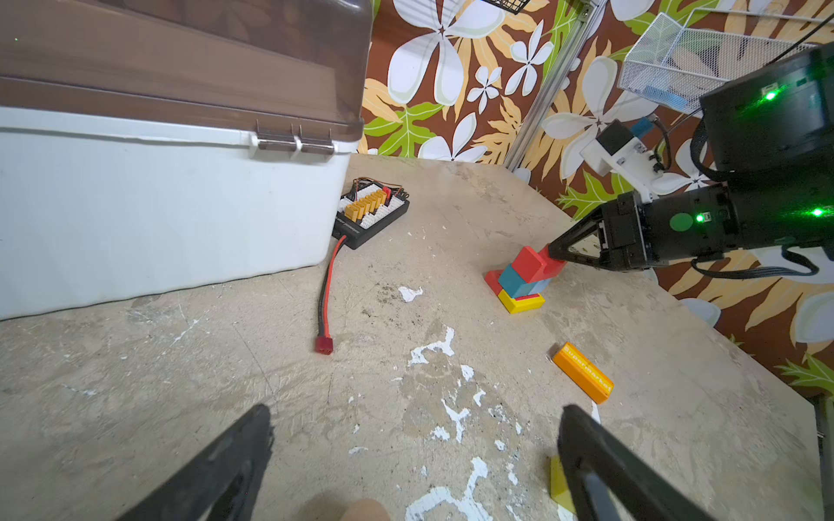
Swinging the camera right or left would put the orange bar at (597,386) farther from the centre of view. Which is it? left
Swinging the camera to the left, is the orange bar lost from view earlier or later than the middle of the current shot? earlier
